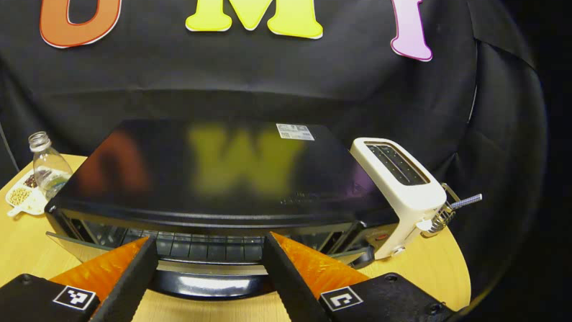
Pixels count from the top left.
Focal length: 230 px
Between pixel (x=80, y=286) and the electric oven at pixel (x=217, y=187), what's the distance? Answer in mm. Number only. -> 136
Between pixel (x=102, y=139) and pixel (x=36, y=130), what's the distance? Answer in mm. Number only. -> 275
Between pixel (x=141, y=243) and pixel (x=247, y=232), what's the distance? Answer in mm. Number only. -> 72
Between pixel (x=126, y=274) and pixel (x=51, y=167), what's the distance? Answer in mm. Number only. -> 239
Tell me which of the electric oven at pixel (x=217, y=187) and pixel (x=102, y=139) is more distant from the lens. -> pixel (x=102, y=139)
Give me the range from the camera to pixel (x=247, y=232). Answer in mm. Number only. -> 152
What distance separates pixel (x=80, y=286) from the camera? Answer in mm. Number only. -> 55
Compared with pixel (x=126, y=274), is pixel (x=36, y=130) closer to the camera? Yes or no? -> no
